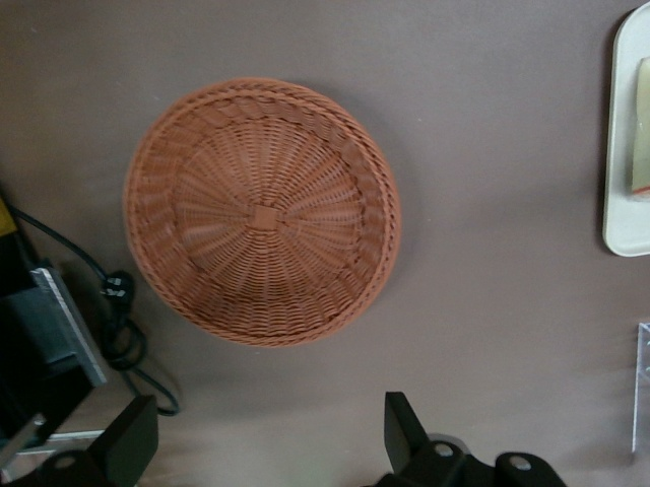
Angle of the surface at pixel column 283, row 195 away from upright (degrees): 88 degrees
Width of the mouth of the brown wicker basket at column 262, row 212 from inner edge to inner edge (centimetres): 26.4 cm
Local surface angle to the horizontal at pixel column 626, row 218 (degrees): 1 degree
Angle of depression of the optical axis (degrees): 73 degrees
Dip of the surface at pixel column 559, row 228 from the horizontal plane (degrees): 0 degrees
